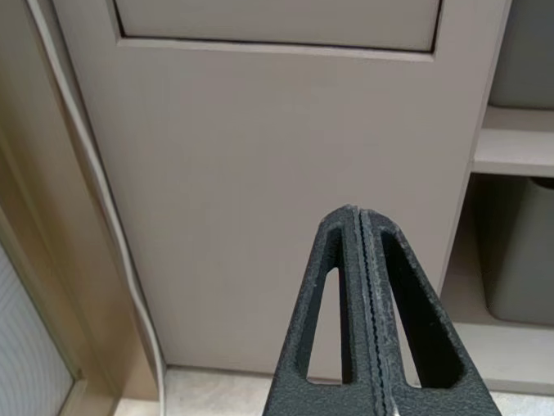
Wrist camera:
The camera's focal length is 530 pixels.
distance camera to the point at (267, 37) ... 52.4 centimetres.
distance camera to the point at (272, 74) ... 52.8 centimetres.
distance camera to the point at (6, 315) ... 61.6 centimetres.
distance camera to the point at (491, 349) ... 85.6 centimetres.
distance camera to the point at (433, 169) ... 57.0 centimetres.
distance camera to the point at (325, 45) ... 52.1 centimetres.
